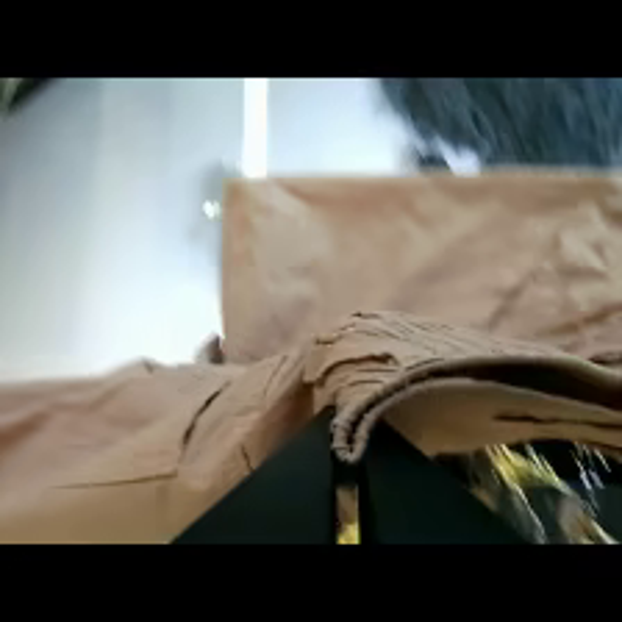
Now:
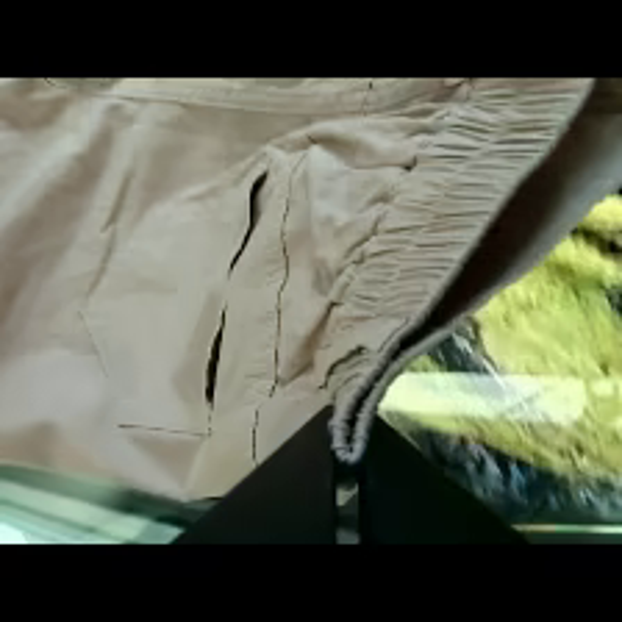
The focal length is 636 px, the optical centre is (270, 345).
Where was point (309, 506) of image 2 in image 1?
on the gripper
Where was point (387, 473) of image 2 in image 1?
on the gripper
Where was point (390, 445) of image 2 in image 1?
on the gripper
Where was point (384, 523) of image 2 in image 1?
on the gripper
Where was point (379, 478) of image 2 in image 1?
on the gripper
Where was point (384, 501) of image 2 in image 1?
on the gripper
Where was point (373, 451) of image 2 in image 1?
on the gripper
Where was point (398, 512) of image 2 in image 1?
on the gripper
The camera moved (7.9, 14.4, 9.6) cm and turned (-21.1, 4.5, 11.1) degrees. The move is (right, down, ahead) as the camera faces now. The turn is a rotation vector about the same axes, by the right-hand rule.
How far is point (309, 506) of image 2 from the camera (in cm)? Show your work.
In image 1: it moves with the camera, so can't triangulate
Estimated depth ≈ 11.0 cm
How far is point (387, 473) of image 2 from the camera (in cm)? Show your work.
In image 1: it moves with the camera, so can't triangulate
Estimated depth ≈ 12.4 cm
